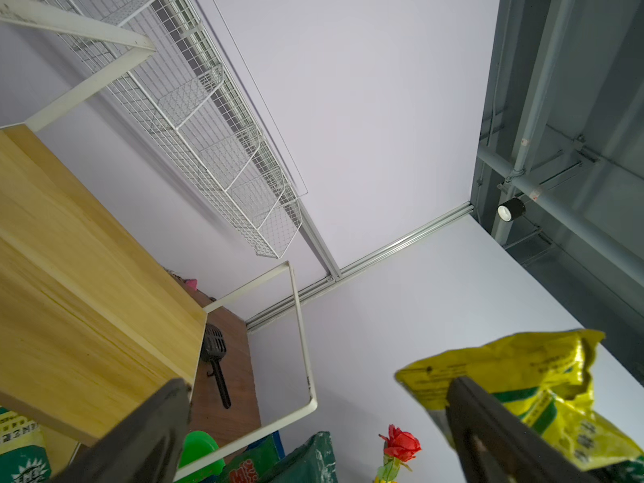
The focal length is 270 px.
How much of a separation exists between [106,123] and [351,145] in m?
0.509

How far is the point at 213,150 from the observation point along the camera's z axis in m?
0.598

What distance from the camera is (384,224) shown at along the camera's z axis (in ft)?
3.057

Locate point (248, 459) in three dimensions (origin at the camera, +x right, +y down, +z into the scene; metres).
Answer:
(-0.102, 0.283, 0.376)

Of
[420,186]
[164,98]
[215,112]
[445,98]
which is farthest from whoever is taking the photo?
[420,186]

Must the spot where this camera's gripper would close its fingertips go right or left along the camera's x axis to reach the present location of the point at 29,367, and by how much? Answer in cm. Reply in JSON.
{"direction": "left", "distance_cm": 20.2}

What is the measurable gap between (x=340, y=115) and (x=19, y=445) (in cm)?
67.6

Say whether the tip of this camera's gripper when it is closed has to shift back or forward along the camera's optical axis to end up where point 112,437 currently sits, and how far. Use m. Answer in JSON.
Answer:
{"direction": "back", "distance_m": 0.028}

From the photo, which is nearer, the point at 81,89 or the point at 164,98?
the point at 81,89

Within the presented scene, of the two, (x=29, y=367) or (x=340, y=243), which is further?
(x=340, y=243)

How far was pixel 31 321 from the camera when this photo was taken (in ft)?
0.644

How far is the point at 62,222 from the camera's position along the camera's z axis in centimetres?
25.1

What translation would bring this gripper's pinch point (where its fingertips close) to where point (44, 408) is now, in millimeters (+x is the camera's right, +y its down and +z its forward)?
(-189, 59, 87)

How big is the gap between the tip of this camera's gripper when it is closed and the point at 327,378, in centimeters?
85.9

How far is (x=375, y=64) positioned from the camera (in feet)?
1.881

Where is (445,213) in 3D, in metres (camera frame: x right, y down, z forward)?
(0.462, -0.097, 1.031)

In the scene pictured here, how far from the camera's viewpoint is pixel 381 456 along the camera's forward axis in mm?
746

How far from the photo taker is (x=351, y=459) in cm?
75.9

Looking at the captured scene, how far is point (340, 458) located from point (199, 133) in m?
0.866

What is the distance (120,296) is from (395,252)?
2.916 ft

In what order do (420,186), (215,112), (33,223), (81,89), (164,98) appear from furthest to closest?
(420,186), (215,112), (164,98), (81,89), (33,223)

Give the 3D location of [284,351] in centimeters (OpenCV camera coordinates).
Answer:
(-13.2, 36.0, 95.2)

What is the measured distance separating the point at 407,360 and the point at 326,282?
365 millimetres

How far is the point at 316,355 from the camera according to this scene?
3.012 ft

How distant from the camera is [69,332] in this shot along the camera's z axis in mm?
218

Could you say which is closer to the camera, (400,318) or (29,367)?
(29,367)

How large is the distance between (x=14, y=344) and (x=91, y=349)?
0.053 m
